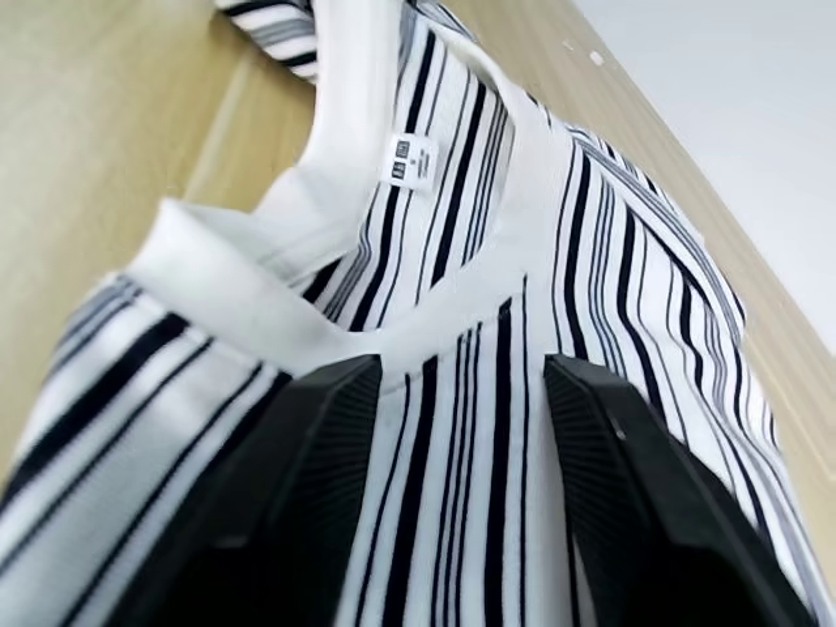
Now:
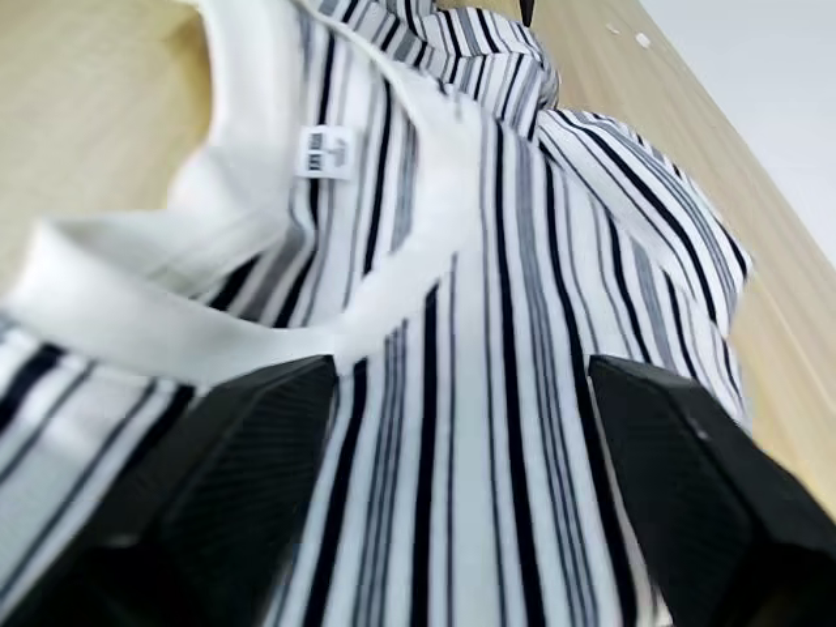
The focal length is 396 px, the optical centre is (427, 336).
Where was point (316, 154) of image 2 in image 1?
moved
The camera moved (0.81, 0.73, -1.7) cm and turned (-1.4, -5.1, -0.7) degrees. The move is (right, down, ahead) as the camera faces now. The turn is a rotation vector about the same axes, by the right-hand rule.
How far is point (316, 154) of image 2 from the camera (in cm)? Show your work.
Match in image 1: it moved, so can't triangulate
Estimated depth ≈ 14.4 cm
